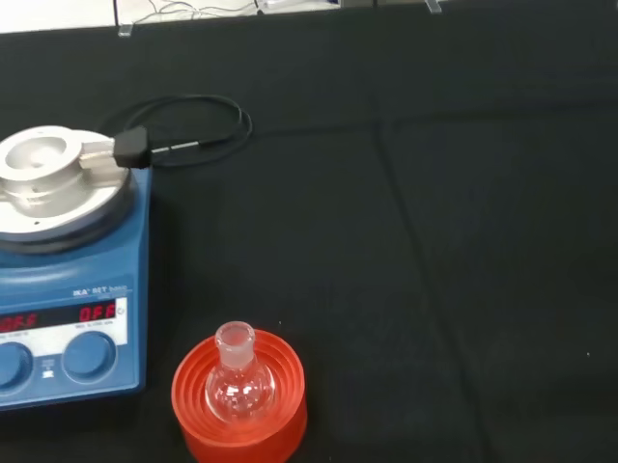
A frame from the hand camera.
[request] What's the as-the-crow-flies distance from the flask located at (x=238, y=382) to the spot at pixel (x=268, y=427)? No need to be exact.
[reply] 0.04 meters
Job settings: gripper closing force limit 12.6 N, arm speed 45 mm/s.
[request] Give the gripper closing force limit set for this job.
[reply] The gripper closing force limit is 12.6 N.
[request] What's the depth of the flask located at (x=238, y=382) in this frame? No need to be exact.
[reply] 0.41 meters
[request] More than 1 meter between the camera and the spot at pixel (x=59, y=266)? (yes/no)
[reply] no
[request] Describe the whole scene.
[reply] A blue hotplate stirrer with a silver metal attachment on top sits at the left on a black surface, with a black cable running from the attachment. Near the bottom, a clear round glass flask rests in a red-orange holder. The right side of the black surface is mostly empty.
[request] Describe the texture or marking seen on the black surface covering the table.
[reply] It is plain black with faint crease lines running across it.
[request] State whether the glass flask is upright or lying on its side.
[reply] Upright
